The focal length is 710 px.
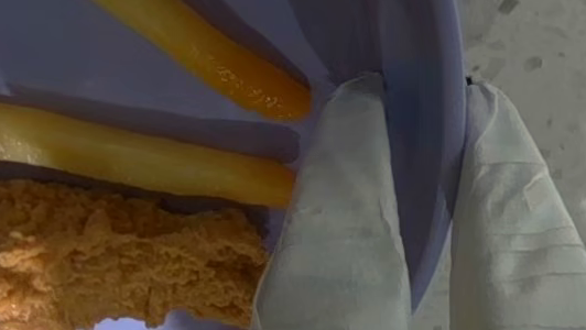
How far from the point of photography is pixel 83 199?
14.7 centimetres

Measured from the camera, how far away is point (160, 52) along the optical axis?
0.128 m

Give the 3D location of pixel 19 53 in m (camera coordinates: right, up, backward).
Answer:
(-0.050, 0.020, -0.132)

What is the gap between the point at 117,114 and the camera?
0.138 m

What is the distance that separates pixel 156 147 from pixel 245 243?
0.025m

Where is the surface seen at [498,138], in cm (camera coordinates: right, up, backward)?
(3.2, 0.4, -10.9)

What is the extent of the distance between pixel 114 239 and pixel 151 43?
0.040m

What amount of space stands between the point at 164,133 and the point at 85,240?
0.026 metres

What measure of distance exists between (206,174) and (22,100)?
1.48 inches

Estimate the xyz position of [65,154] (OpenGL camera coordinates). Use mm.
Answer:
(-43, 2, -139)

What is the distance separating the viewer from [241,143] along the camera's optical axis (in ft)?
0.455

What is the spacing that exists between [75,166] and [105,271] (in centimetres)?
2.1

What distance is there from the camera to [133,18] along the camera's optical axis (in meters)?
0.120

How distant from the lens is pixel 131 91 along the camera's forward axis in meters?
0.134

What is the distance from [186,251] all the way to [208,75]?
37mm

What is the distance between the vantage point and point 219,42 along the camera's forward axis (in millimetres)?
124

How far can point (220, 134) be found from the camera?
0.138m

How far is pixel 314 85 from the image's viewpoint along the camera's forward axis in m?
0.129
